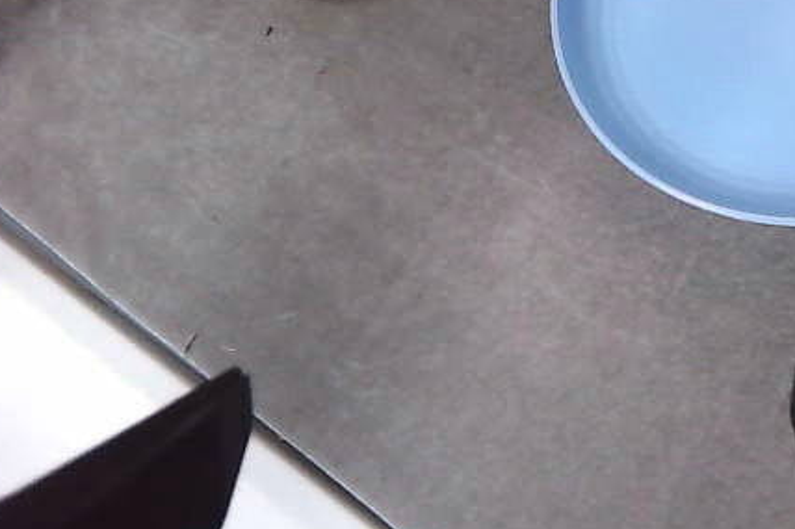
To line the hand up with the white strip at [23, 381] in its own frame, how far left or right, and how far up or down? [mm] Left: 242 mm; down: 161 mm.
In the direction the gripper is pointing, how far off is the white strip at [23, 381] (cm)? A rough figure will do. About 24 cm.
